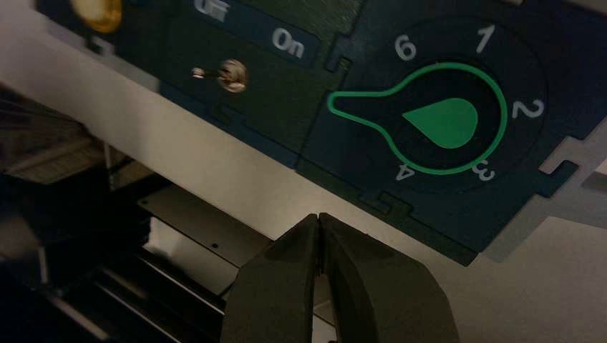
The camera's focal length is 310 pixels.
distance from camera to the spot at pixel (190, 262) (cm): 49.4
foreground pick, the spot at pixel (189, 243) vs the spot at pixel (135, 105): spot at pixel (135, 105)
Distance (the spot at pixel (382, 193), the spot at pixel (189, 243)) (cm): 40.6
depth at the spot at pixel (382, 193) (cm): 15.2
estimated depth of the spot at pixel (496, 317) (cm): 24.0
camera range to the spot at pixel (384, 295) (cm): 7.1
the spot at pixel (355, 199) distance to camera (cm): 15.7
